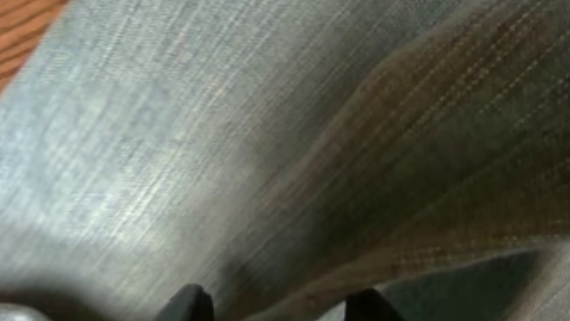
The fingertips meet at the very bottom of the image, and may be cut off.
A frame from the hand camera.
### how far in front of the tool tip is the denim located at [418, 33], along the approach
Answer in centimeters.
5.0

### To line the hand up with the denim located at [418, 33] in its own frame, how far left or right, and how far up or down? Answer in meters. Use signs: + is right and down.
0.032, -0.036

